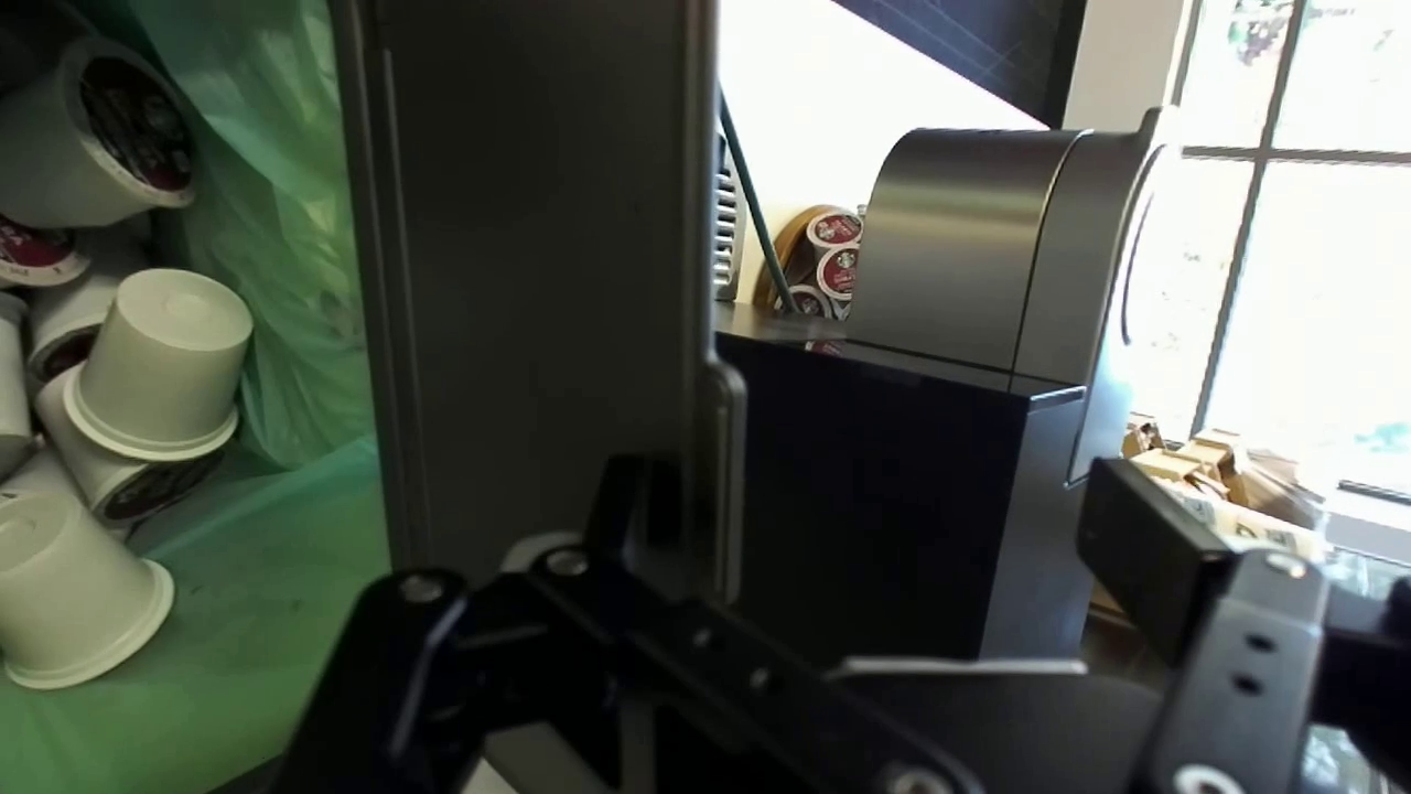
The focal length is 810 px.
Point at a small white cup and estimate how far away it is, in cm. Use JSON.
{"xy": [149, 395], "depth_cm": 25.3}
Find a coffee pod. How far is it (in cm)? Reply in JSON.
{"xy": [85, 597], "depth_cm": 25.1}
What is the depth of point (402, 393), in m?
0.213
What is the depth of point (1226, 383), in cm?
312.5
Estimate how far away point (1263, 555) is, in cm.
11.9
